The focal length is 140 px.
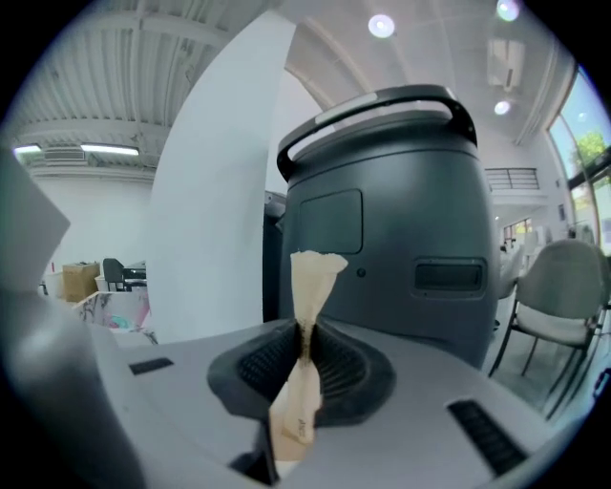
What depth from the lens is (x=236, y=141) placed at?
11.05 inches

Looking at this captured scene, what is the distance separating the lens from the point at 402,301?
0.199 m

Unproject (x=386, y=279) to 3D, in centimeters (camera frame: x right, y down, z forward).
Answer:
(12.9, 5.4, 21.7)

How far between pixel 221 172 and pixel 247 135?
0.437 ft

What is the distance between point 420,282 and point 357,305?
0.371ft

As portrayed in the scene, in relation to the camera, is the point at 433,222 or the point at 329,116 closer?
the point at 433,222

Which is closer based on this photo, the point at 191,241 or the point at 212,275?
the point at 191,241

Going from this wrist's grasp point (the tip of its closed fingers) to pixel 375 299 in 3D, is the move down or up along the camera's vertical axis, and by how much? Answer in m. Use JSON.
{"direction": "down", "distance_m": 0.037}

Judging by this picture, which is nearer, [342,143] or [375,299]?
[375,299]

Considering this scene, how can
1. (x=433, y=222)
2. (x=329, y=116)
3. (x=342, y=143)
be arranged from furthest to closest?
(x=342, y=143)
(x=329, y=116)
(x=433, y=222)

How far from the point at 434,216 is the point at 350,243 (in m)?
0.148

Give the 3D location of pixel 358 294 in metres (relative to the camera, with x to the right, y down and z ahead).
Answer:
(0.091, 0.086, 0.243)

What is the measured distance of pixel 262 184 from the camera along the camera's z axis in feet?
1.100

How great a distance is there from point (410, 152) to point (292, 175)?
29.9 cm

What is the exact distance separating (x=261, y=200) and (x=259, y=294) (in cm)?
23.0

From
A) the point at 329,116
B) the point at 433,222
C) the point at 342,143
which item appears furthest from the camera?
the point at 342,143

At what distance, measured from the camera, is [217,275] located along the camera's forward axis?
26.4cm

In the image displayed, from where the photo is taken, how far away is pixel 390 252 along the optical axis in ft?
0.708

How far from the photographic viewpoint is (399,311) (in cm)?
20.0

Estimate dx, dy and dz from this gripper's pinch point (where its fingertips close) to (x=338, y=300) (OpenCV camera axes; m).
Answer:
(0.067, 0.051, 0.160)

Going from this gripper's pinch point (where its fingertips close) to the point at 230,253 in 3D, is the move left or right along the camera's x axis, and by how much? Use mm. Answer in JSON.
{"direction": "left", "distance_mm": 157}

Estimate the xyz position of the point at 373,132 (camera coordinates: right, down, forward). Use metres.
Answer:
(0.135, -0.233, 0.233)

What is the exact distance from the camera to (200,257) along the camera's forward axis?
0.242 m

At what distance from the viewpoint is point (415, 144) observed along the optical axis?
0.191 meters

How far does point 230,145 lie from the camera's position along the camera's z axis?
0.272 m

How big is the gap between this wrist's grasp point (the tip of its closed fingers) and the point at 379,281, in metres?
0.173

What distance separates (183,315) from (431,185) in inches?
19.55
